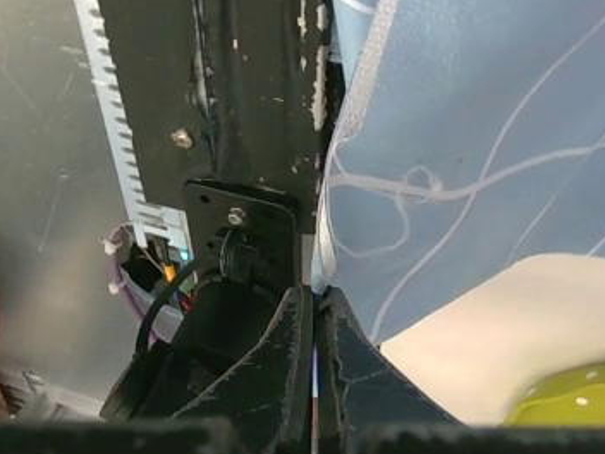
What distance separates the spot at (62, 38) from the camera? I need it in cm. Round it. Close to 35 cm.
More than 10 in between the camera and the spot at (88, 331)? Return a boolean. true
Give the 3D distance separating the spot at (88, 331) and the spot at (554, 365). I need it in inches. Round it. 15 in or so.
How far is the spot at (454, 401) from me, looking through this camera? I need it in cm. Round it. Close to 47 cm.
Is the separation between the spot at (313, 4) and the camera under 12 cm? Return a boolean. false
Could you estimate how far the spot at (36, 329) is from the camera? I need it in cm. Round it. It's 61 cm away.
